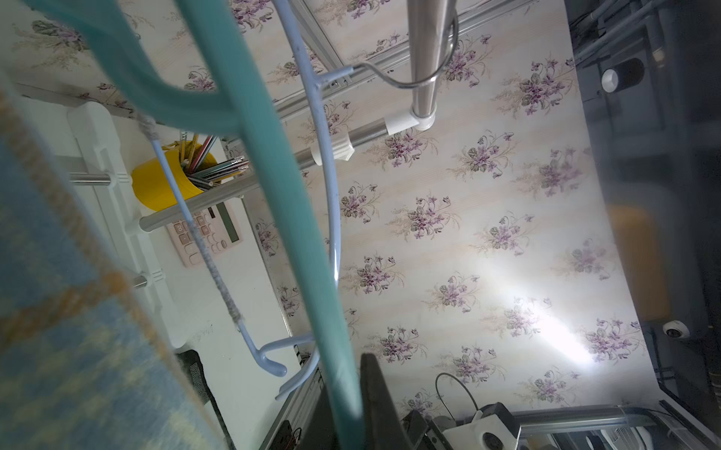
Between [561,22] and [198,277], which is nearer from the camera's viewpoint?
[198,277]

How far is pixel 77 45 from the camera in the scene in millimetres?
345

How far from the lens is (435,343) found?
0.80 metres

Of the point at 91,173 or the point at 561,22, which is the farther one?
the point at 561,22

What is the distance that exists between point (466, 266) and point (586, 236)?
31.6 centimetres

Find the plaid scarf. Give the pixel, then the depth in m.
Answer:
(58, 312), 0.071 m

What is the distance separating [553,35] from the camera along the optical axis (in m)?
0.63

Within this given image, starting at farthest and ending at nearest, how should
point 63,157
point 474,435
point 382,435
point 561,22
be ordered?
point 561,22 > point 63,157 > point 474,435 > point 382,435

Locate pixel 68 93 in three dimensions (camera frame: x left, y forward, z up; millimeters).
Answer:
(467, 408, 196)

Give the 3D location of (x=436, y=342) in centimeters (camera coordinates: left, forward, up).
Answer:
(-25.3, 79.5, -35.7)

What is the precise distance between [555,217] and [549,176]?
106 mm

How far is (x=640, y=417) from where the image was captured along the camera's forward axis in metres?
0.66

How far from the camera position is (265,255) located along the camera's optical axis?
851 mm

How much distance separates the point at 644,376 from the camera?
687 mm

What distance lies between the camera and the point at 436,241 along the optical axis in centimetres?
75.5

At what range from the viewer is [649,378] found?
68.5cm

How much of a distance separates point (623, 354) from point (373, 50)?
1.02 meters

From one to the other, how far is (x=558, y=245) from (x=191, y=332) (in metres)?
0.91
